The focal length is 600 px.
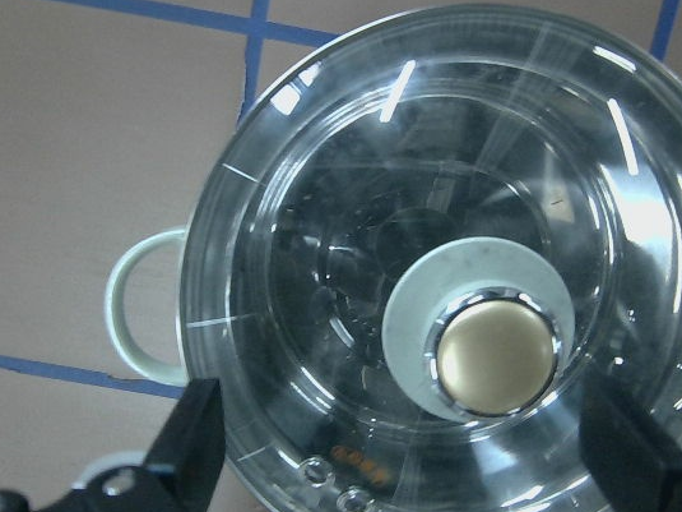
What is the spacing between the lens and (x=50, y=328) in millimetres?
399

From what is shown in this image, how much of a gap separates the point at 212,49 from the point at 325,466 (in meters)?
0.251

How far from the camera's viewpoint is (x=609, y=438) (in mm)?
126

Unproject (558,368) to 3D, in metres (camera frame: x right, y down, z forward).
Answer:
(0.071, 0.037, 0.194)

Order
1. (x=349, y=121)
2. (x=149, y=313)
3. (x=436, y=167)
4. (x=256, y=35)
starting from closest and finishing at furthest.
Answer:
1. (x=349, y=121)
2. (x=436, y=167)
3. (x=256, y=35)
4. (x=149, y=313)

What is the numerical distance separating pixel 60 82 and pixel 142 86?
0.051 m

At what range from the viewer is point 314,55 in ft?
0.794

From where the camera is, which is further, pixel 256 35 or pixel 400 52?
pixel 256 35

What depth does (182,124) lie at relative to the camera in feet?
1.229

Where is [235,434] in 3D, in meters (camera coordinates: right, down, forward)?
(-0.046, 0.078, 0.262)

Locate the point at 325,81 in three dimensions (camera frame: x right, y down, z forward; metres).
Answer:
(-0.006, -0.073, 0.250)

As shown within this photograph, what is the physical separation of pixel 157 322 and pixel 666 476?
342 mm

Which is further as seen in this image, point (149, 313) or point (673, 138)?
point (149, 313)

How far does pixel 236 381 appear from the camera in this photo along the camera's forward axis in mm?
267

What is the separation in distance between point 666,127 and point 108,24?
0.315 metres

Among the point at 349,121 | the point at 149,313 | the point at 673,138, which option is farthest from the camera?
the point at 149,313

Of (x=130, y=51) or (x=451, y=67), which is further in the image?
(x=130, y=51)

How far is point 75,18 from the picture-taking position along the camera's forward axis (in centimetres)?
36.5

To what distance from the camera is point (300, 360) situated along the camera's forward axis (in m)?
0.346

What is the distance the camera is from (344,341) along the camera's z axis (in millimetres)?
351

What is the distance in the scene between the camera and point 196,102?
0.372 m

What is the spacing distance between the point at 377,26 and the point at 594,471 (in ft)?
0.595

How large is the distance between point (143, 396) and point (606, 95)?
33.4 cm
